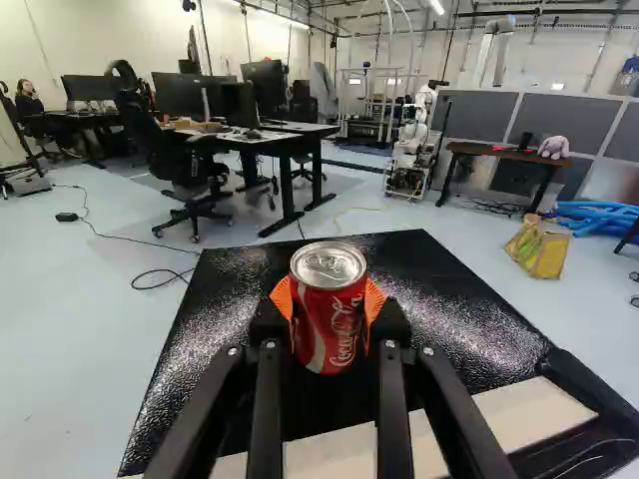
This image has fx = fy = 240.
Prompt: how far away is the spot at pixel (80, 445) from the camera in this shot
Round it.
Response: 79 centimeters.

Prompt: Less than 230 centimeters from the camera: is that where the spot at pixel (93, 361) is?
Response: Yes.

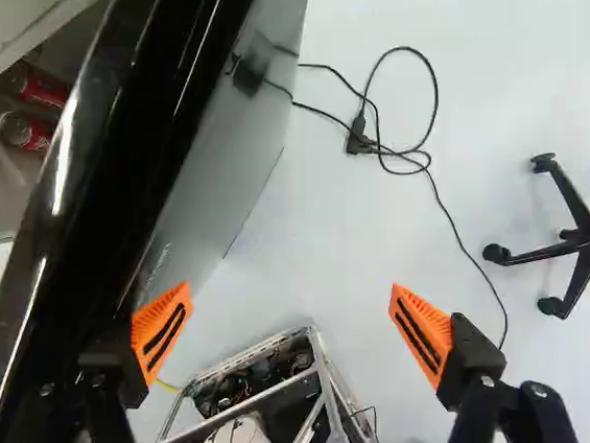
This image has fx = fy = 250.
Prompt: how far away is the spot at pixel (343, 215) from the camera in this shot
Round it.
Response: 93 centimeters.

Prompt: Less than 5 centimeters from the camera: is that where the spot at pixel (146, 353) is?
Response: No.

